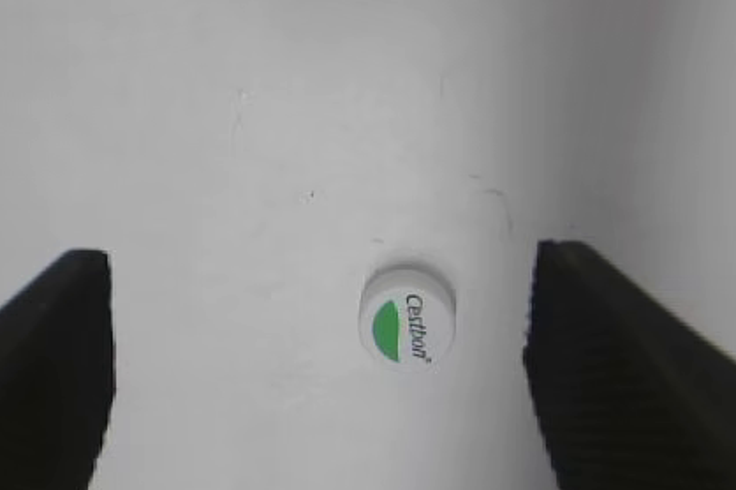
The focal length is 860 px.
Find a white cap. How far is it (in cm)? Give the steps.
Position in the image: (407, 312)
Edge pixels: (407, 265), (407, 369)
Apparent size = 369 - 265 = 104 px
Physical size ~ 3.4 cm
Depth = focal length * physical size / apparent size = 860 * 3.4 / 104 = 28.1 cm
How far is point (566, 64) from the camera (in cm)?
26.5
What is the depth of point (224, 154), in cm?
28.2
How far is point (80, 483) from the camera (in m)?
0.107
